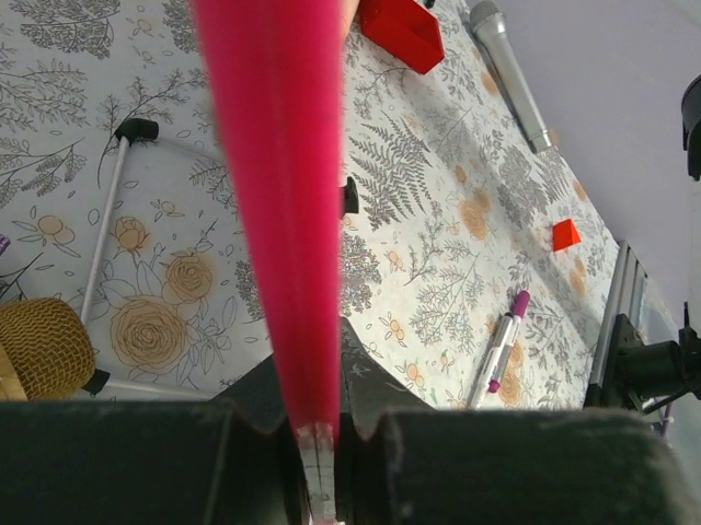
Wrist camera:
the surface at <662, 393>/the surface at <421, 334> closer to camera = the surface at <421, 334>
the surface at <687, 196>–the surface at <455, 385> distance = 62 centimetres
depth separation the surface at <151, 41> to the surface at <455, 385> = 8 centimetres
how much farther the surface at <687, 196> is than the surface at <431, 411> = 73 centimetres
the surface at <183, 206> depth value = 28 centimetres
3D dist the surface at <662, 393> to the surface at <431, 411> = 66 centimetres
